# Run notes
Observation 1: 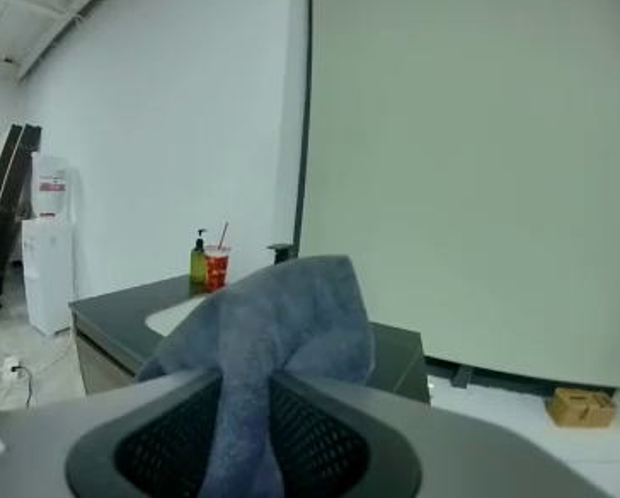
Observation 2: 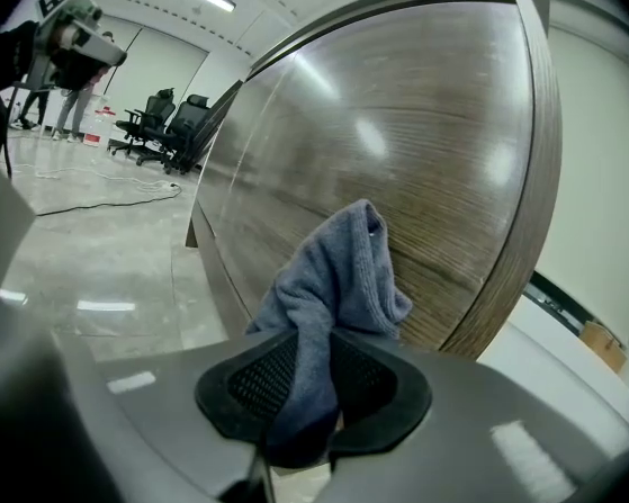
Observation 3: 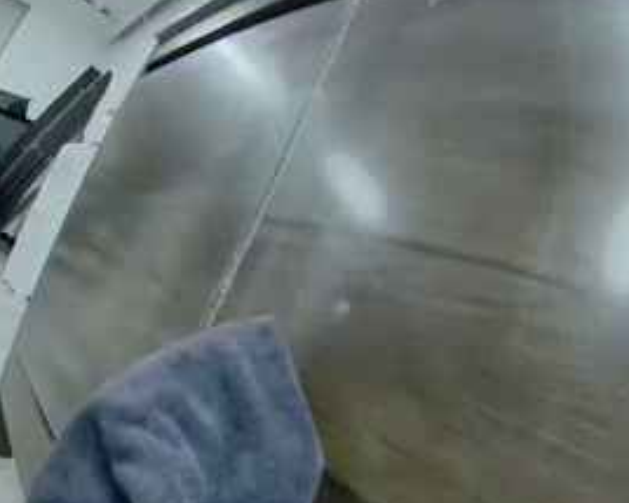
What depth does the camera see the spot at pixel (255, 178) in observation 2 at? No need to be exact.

9 inches

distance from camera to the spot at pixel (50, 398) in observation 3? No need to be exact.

10 inches

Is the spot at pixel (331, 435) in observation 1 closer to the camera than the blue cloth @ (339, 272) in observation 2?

yes

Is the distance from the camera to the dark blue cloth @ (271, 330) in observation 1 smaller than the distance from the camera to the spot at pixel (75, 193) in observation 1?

yes

